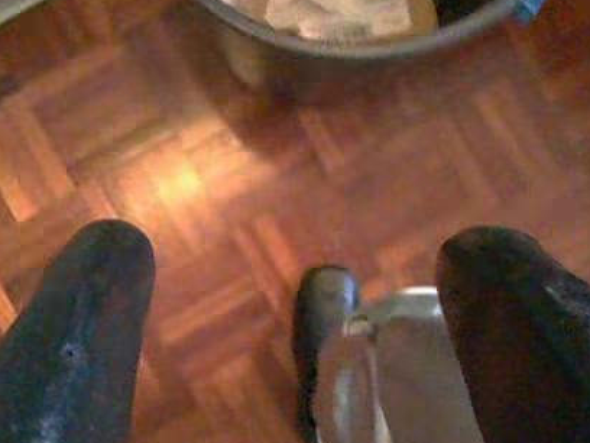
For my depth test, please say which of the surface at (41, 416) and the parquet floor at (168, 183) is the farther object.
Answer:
the parquet floor at (168, 183)
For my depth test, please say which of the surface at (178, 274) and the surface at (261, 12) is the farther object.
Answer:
the surface at (178, 274)
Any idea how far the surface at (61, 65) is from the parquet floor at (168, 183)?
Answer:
177 mm
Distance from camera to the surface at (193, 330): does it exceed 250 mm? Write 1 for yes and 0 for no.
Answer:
1
